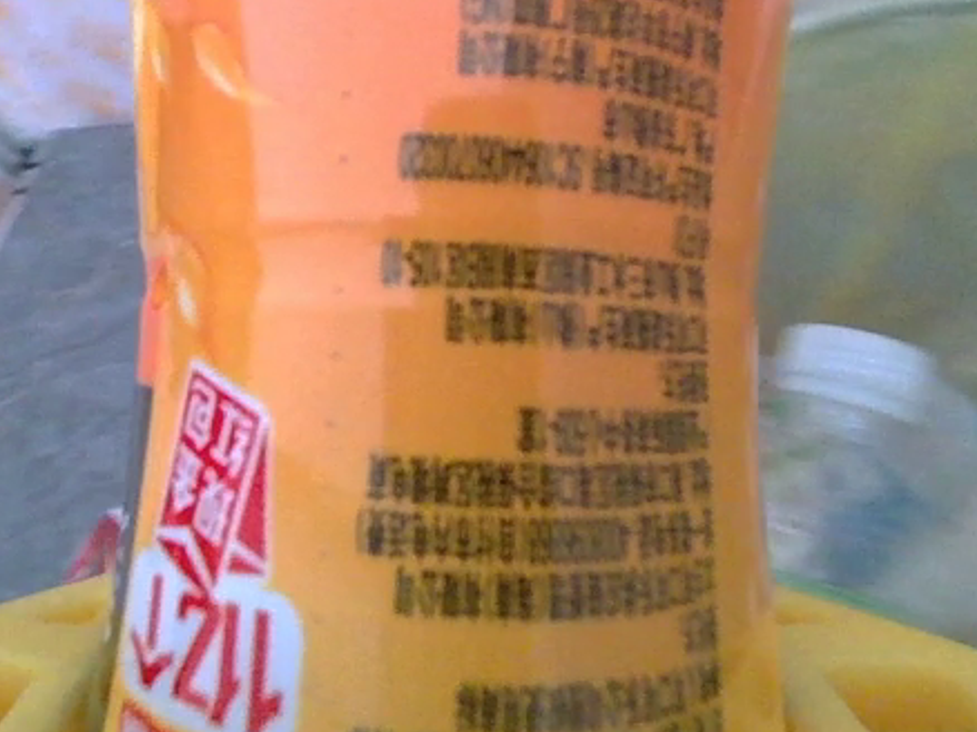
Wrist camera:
Q: the white cap at [857, 367] how wide
Round it. Tell me briefly.
A: Around 2 cm across.
Q: What distance is the white cap at [857, 367] from the camera at? Round it. Tell me briefly.
A: That's 21 cm.
